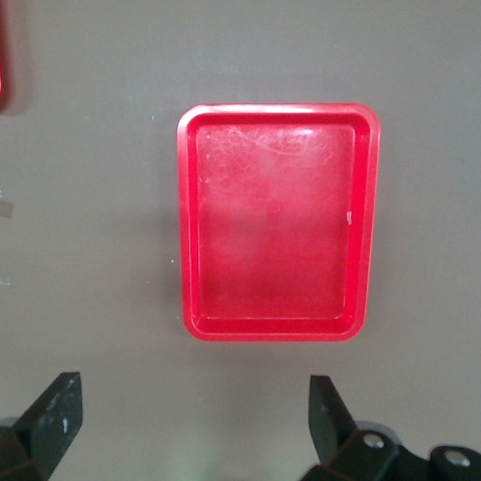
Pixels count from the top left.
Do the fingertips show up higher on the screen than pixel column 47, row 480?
Yes.
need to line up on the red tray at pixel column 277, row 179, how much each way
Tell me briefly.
About 87 millimetres to the right and 102 millimetres up.
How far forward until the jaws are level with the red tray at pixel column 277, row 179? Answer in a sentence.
It's 394 millimetres.
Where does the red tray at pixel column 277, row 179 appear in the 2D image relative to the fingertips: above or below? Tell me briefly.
In the 2D image, the red tray at pixel column 277, row 179 is above the fingertips.
